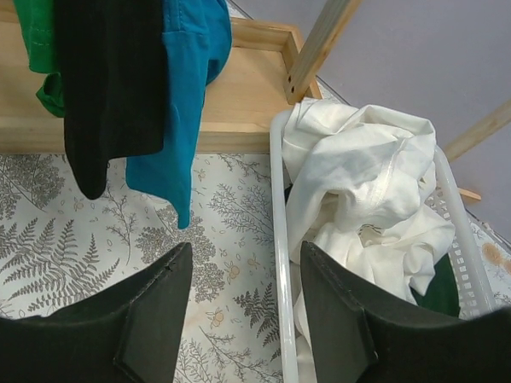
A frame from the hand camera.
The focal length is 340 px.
(1) distance gripper fingertips→the green cloth near (441,298) in inches? Digits only.
Solution: 13.6
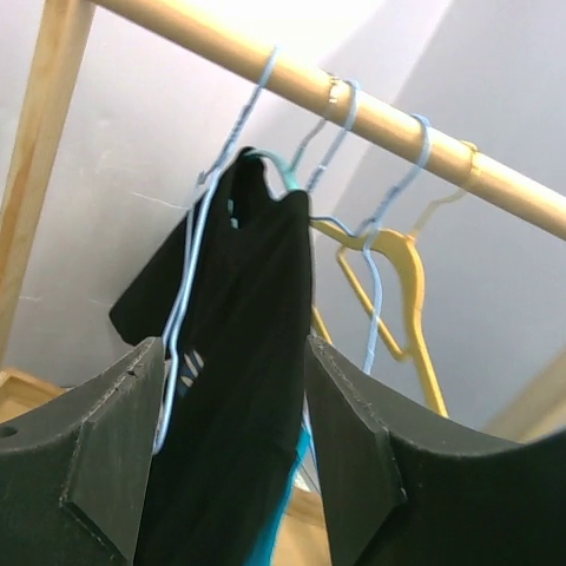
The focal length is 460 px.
(2) distance gripper fingertips→the black t-shirt near (226,486) in inches? Digits only.
Solution: 5.7
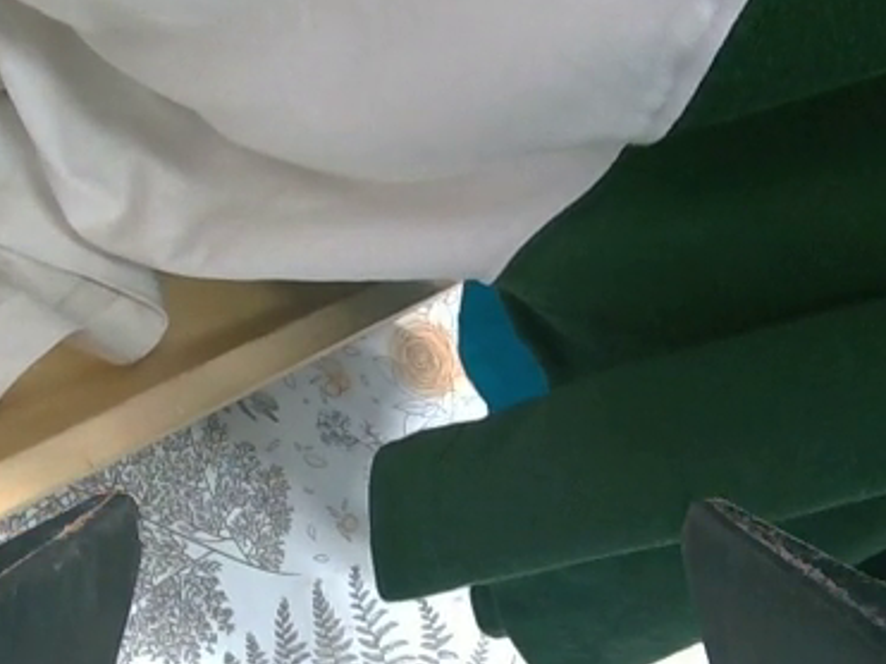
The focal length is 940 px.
(3) distance gripper fingertips→the dark green sleeve near (880,397) in inches? Digits only.
Solution: 3.5
